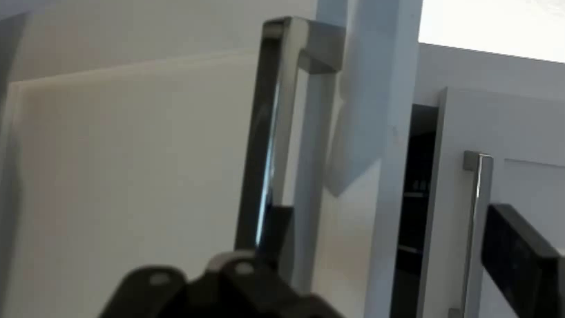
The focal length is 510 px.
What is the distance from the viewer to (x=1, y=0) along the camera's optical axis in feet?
1.537

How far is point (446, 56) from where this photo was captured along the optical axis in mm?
451

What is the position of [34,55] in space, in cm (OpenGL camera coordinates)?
(-17.6, 7.3, -36.8)

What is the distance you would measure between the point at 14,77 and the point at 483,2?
689 mm

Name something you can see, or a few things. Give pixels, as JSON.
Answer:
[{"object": "white cabinet door", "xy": [136, 154]}, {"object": "long metal handle", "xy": [269, 127]}]

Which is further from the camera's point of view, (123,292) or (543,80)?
(543,80)

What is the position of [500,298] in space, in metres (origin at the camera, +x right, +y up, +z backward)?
(0.187, -0.121, -0.429)

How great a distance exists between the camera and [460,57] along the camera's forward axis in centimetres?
45.1

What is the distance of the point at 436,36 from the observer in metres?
0.798

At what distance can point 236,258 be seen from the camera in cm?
12.4

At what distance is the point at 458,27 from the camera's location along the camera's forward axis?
0.800 metres

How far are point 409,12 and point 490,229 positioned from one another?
0.075 m

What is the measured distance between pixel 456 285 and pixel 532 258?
12.00 inches

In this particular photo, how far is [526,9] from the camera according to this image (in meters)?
0.805

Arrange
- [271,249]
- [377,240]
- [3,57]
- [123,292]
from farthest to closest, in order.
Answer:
[3,57]
[377,240]
[271,249]
[123,292]

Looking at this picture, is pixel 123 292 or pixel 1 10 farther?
pixel 1 10

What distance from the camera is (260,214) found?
15.9cm
